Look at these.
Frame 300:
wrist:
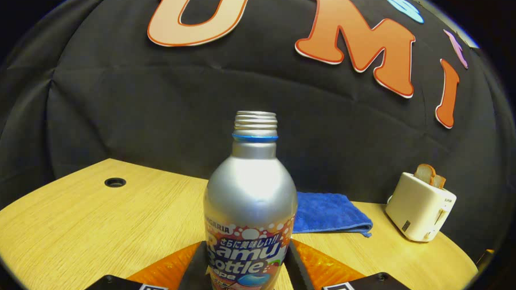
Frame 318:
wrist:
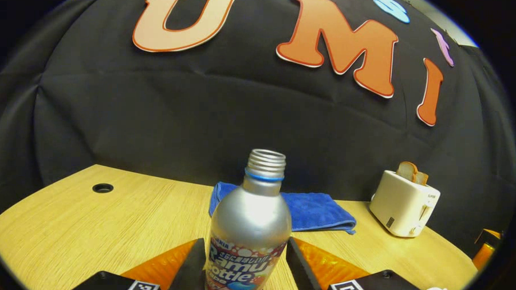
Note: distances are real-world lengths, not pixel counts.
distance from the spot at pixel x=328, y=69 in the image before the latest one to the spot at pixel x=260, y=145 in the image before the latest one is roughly 36 centimeters
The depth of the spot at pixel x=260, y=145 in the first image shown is 9 centimeters.
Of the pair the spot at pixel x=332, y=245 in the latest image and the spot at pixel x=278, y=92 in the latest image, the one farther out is the spot at pixel x=278, y=92 in the latest image.
